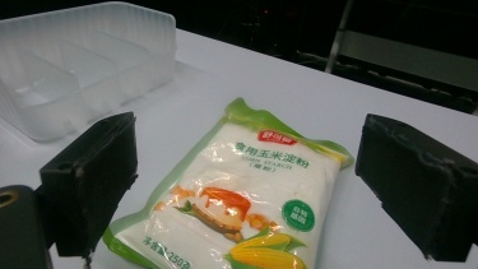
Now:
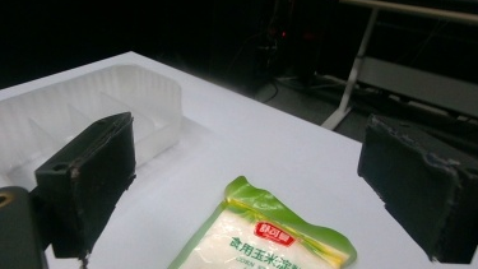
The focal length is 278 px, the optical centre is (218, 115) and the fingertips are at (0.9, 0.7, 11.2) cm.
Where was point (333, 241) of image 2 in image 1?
[331, 146]
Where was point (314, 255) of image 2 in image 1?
[316, 152]
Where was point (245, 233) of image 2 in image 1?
[248, 139]
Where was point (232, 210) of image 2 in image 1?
[234, 123]
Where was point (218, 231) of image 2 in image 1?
[222, 138]
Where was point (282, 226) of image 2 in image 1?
[283, 133]
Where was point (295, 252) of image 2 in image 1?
[298, 149]
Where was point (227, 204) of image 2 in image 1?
[228, 119]
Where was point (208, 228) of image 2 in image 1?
[211, 137]
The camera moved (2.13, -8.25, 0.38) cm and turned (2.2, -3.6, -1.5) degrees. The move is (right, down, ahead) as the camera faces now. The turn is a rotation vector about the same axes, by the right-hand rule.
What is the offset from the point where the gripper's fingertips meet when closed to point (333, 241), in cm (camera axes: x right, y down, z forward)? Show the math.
Same point in image 1: (331, 146)
Lens distortion: small
Without the rotation = (331, 146) rotated by (-2.2, 3.6, 1.5) degrees = (352, 161)
Shift in y = 161 - 241 = -80 px
Pixels from centre = 161 - 115 = 46 px
Depth = (focal length * move down - pixels from centre * move ahead) / shift = (278 * (-8.25) - 46 * 0.38) / (-80) = (-2293.5 - 17.48) / (-80) = -2310.98 / (-80) = 28.9 cm
Right of the camera = (x - centre x) * depth / focal length = (333 - 218) * 28.9 / 278 = 12.0 cm
Down from the camera = (y - centre y) * depth / focal length = (241 - 115) * 28.9 / 278 = 13.1 cm
From the fingertips = (right, down, depth) - fingertips = (12.0, 13.1, 28.9) - (0.9, 0.7, 11.2) = (11.1, 12.4, 17.7) cm
Between the fingers? no
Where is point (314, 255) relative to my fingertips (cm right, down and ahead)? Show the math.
Same point in image 1: (316, 152)
Lens distortion: small
Without the rotation = (316, 152) rotated by (-2.2, 3.6, 1.5) degrees = (336, 167)
Shift in y = 167 - 255 = -88 px
Pixels from centre = 167 - 115 = 52 px
Depth = (focal length * move down - pixels from centre * move ahead) / shift = (278 * (-8.25) - 52 * 0.38) / (-88) = (-2293.5 - 19.76) / (-88) = -2313.26 / (-88) = 26.3 cm
Right of the camera = (x - centre x) * depth / focal length = (314 - 218) * 26.3 / 278 = 9.1 cm
Down from the camera = (y - centre y) * depth / focal length = (255 - 115) * 26.3 / 278 = 13.2 cm
From the fingertips = (right, down, depth) - fingertips = (9.1, 13.2, 26.3) - (0.9, 0.7, 11.2) = (8.2, 12.5, 15.1) cm
Between the fingers? no
